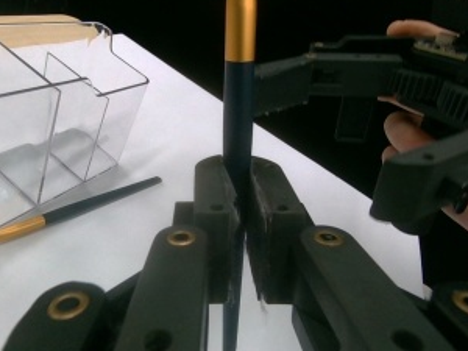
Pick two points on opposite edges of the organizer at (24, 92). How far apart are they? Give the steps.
True span ~ 11.1 cm
Edges: (18, 25), (40, 203)
Span in pixels = sqrt((40 - 18)**2 + (203 - 25)**2) = 179 px
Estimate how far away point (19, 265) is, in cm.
19.5
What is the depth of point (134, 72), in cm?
24.9
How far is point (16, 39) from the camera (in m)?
0.203
